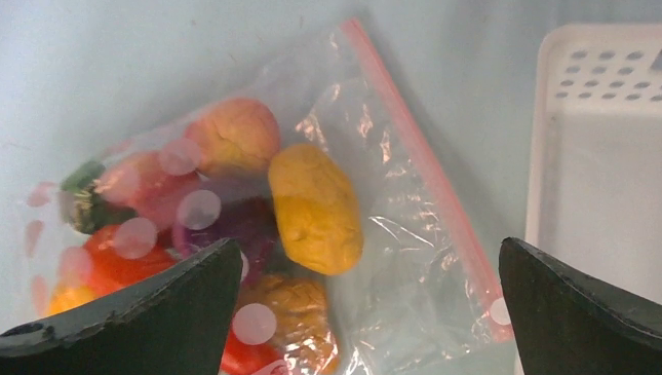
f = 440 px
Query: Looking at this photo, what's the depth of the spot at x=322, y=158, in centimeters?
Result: 30.2 centimeters.
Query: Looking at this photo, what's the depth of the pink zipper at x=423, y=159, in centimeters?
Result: 32.8 centimeters.
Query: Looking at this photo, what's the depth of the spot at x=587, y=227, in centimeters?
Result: 28.1 centimeters.
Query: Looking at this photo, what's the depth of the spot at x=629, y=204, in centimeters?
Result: 27.8 centimeters.
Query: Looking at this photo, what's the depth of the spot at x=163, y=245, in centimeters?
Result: 27.9 centimeters.
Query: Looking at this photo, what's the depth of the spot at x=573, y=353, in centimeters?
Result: 9.1 centimeters.
